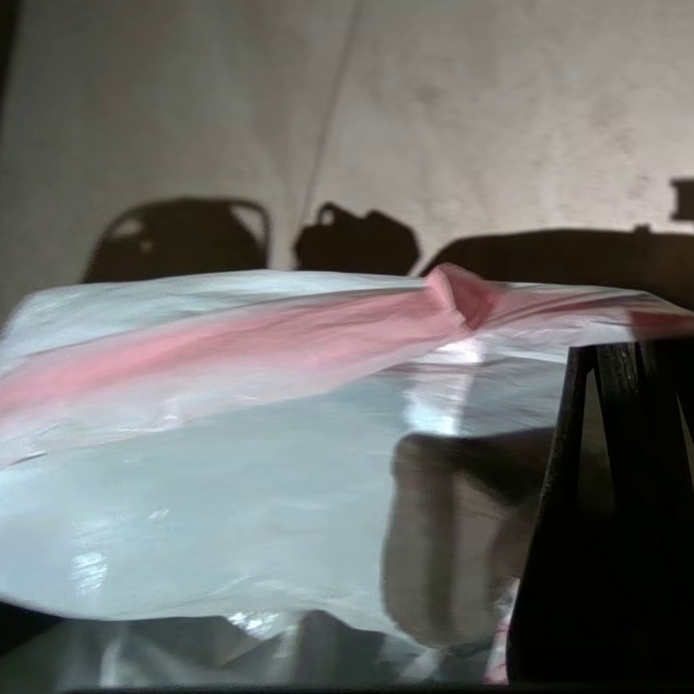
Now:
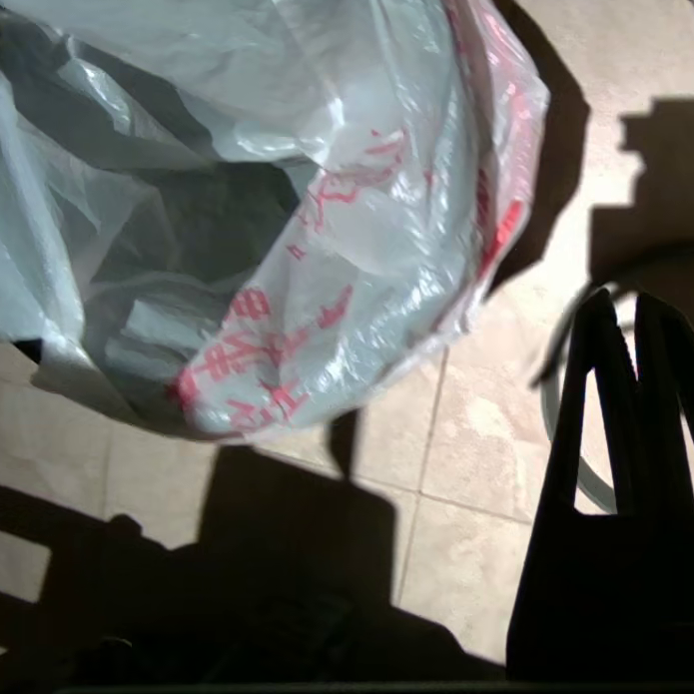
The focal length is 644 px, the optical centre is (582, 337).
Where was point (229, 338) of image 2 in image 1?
out of view
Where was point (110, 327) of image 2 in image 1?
out of view
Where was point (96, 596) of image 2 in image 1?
out of view
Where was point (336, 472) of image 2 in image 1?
out of view
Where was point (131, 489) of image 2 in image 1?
out of view
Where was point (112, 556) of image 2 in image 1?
out of view
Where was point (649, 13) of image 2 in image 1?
out of view
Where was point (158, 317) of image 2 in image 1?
out of view
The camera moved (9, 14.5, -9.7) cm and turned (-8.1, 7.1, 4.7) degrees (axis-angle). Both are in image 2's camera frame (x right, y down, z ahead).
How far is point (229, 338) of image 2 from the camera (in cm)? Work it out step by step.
In image 1: out of view, so can't triangulate
Depth by eye ≈ 27.1 cm
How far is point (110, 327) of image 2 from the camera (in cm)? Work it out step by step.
In image 1: out of view, so can't triangulate
Depth by eye ≈ 27.2 cm
